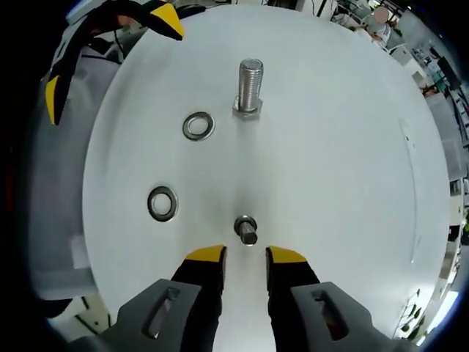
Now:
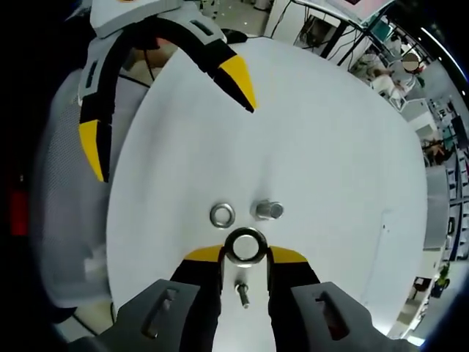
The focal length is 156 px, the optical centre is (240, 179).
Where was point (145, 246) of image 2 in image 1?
[115, 197]
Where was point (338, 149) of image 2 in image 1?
[321, 57]
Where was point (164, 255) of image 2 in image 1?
[135, 200]
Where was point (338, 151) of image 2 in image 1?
[321, 59]
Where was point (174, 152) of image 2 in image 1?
[144, 89]
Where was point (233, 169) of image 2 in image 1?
[206, 81]
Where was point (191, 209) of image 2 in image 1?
[162, 130]
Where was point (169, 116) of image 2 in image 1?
[140, 69]
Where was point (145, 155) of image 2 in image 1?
[118, 105]
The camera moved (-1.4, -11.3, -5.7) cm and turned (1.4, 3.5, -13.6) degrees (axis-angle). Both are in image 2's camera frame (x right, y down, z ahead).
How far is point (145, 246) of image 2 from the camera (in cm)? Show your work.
Match in image 1: (115, 197)
Lens distortion: too large to triangulate
Depth by eye ≈ 18.8 cm
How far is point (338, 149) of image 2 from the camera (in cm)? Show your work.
Match in image 1: (321, 57)
Lens distortion: too large to triangulate
Depth by eye ≈ 25.6 cm
